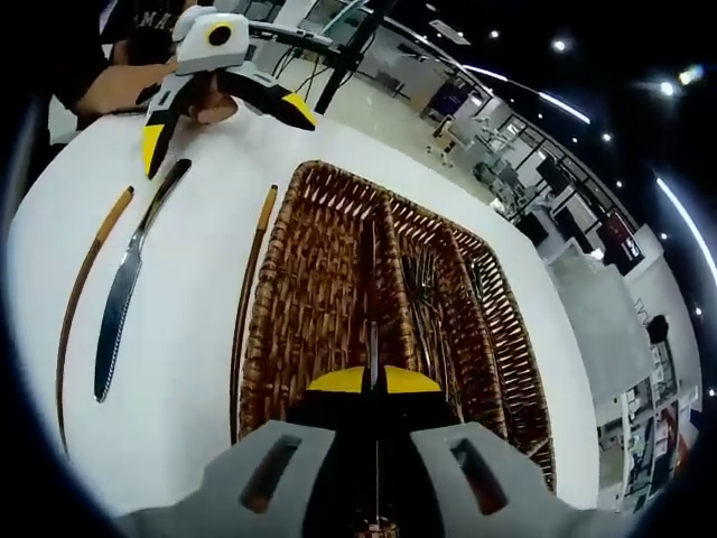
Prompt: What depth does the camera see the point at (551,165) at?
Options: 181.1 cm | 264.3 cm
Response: 264.3 cm

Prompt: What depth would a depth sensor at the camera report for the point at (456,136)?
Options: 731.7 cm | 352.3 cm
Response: 352.3 cm

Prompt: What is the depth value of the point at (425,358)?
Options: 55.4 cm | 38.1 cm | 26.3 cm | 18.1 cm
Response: 18.1 cm

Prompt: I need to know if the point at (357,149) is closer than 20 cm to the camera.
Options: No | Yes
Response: No

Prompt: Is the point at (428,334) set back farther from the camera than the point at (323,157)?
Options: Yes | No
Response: No

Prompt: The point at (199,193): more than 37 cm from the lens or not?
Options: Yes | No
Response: No

